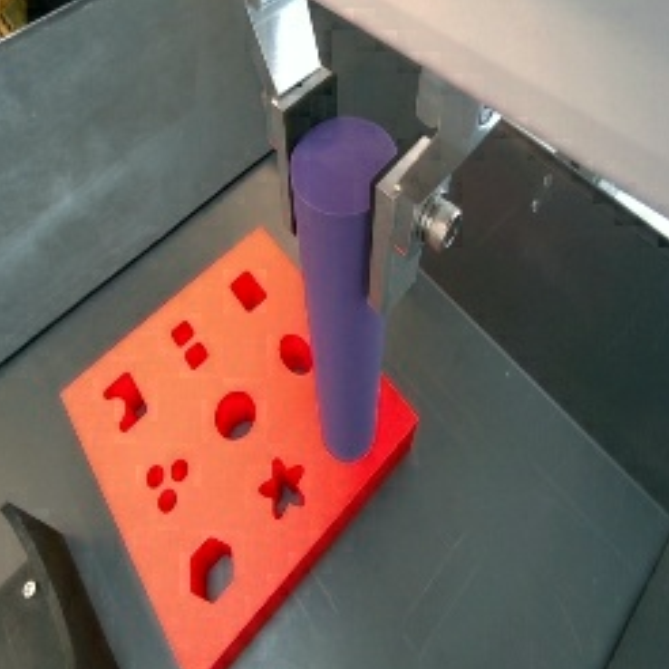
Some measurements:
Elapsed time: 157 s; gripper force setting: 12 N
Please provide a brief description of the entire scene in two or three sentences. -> A robotic gripper with metal jaws holds a purple cylinder upright over a flat red block. The block contains openings of various shapes, including a star and a hexagon, and rests on a dark grey surface. Dark panels stand around the work area.
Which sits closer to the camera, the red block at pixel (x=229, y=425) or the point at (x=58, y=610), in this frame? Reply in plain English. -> the point at (x=58, y=610)
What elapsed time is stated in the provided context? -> 157 s
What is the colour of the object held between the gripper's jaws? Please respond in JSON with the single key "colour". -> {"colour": "purple"}
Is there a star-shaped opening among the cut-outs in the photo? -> Yes, there is.
